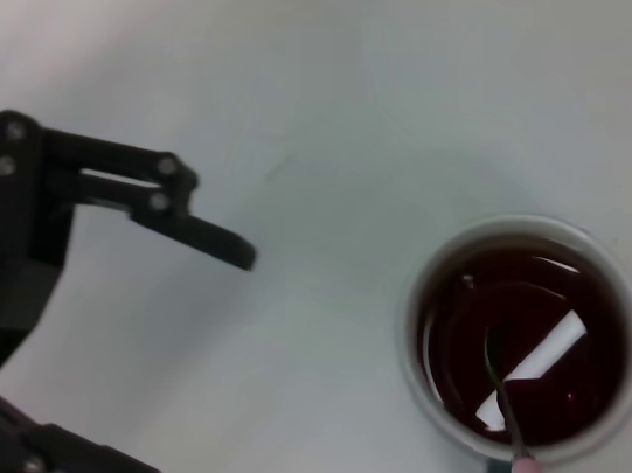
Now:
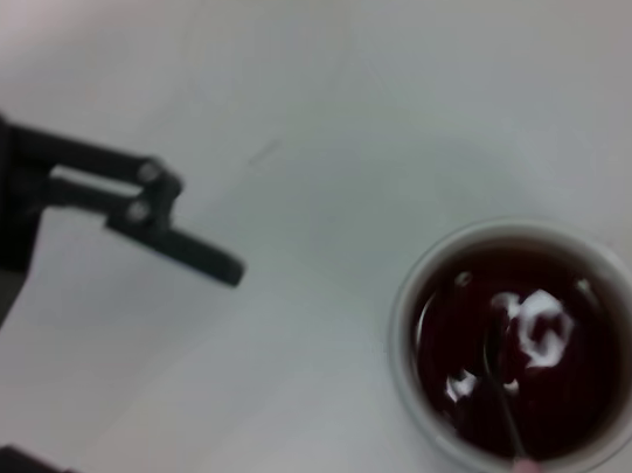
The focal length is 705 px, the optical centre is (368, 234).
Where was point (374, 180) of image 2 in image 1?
[384, 185]
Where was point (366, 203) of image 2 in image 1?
[376, 207]
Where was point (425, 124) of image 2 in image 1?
[432, 131]
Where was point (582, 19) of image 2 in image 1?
[581, 29]
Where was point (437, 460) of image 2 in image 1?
[446, 451]
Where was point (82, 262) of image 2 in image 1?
[109, 266]
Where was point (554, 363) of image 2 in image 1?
[555, 357]
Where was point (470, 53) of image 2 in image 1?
[474, 63]
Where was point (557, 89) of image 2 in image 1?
[558, 96]
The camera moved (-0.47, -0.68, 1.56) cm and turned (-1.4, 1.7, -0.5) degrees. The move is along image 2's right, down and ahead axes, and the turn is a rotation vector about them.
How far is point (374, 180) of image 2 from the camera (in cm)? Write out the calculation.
Same point in image 1: (384, 185)
Lens distortion: small
With the camera's turn undone = (384, 185) rotated by (1.4, -1.7, 0.5) degrees = (364, 168)
Disparity in y = 168 - 180 = -12 px
Pixels from centre = 168 - 234 = -66 px
Depth = (focal length × move down - pixels from centre × move ahead) / disparity = (705 × (-0.68) - (-66) × 1.56) / (-12) = (-479.4 - (-102.96)) / (-12) = -376.44 / (-12) = 31.4 cm
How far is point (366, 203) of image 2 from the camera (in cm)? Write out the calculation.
Same point in image 1: (376, 207)
Lens distortion: small
With the camera's turn undone = (376, 207) rotated by (1.4, -1.7, 0.5) degrees = (355, 190)
Disparity in y = 190 - 203 = -13 px
Pixels from centre = 190 - 234 = -44 px
Depth = (focal length × move down - pixels from centre × move ahead) / disparity = (705 × (-0.68) - (-44) × 1.56) / (-13) = (-479.4 - (-68.64)) / (-13) = -410.76 / (-13) = 31.6 cm
